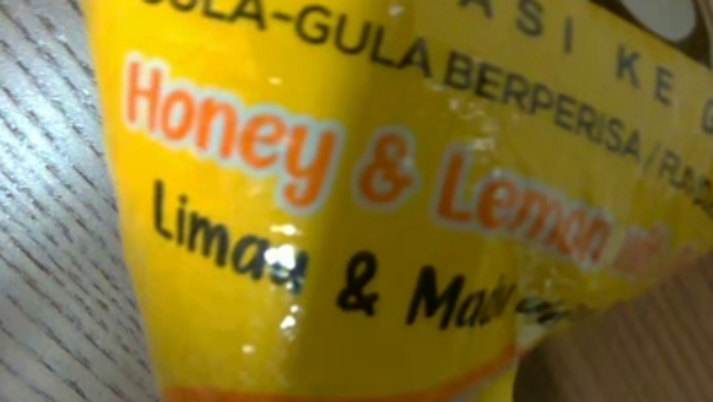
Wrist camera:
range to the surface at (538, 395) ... 0.133 m
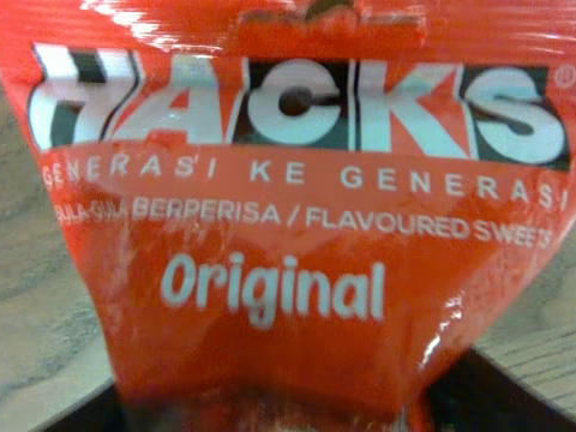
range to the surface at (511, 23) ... 0.058 m
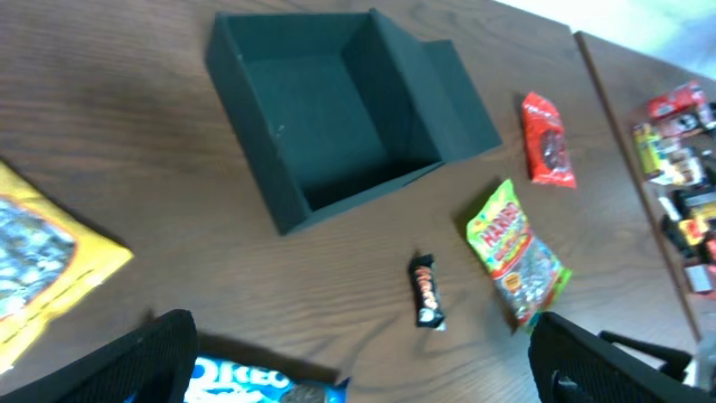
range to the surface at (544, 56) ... 0.777 m
